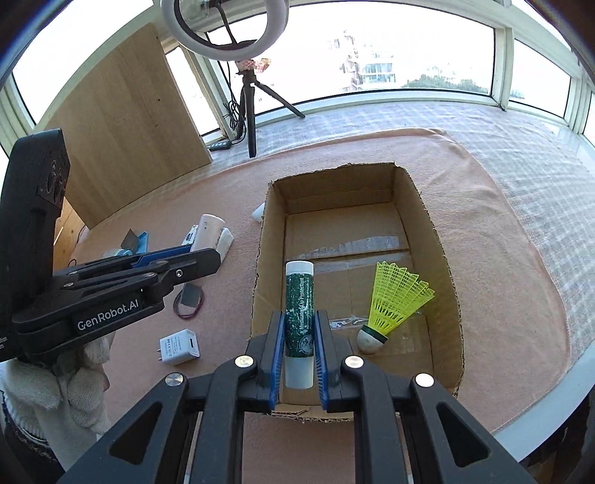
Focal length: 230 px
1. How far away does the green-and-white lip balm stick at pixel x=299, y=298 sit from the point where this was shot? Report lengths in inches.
~4.6 in
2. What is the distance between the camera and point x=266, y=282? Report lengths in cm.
~22.1 cm
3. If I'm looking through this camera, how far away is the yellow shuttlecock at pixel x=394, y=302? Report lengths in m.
~0.188 m
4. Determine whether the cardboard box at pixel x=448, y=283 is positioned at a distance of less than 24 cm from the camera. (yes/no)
yes
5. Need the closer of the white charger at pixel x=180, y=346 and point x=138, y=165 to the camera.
the white charger at pixel x=180, y=346
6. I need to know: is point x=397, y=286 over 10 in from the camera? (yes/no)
no
